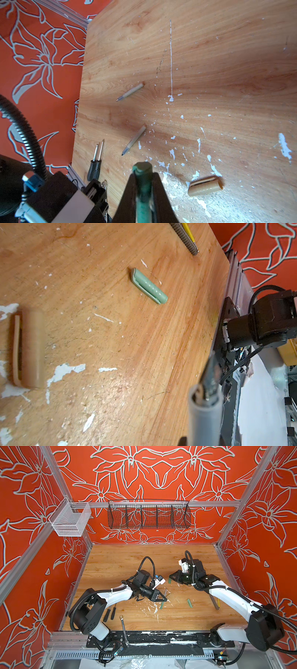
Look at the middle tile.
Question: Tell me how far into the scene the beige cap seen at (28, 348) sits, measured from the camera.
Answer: Approx. 16.4 cm.

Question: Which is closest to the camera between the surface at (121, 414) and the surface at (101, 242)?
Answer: The surface at (121, 414).

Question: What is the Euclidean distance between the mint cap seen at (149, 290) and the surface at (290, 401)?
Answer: Approx. 69.7 cm.

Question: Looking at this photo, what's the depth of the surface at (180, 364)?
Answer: Approx. 27.7 cm.

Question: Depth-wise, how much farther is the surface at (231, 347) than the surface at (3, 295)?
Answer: Approx. 19.4 cm.

